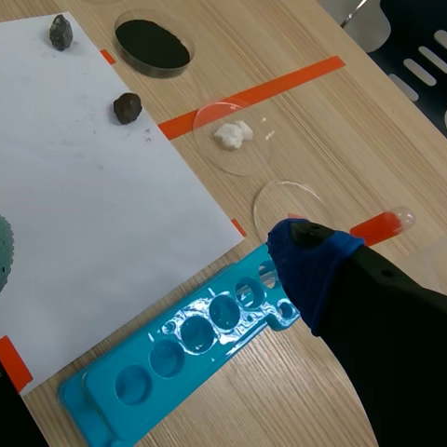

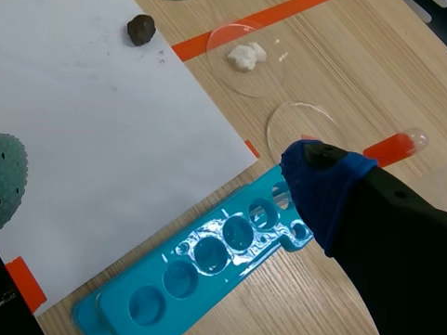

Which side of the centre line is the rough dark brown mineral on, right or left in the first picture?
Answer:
left
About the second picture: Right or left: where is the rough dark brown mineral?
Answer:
left
